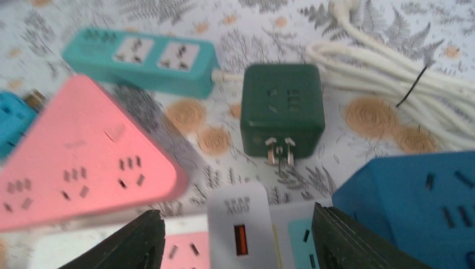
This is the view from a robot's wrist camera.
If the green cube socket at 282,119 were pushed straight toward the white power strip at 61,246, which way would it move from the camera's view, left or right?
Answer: left
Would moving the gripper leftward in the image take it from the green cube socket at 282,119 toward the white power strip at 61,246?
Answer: yes
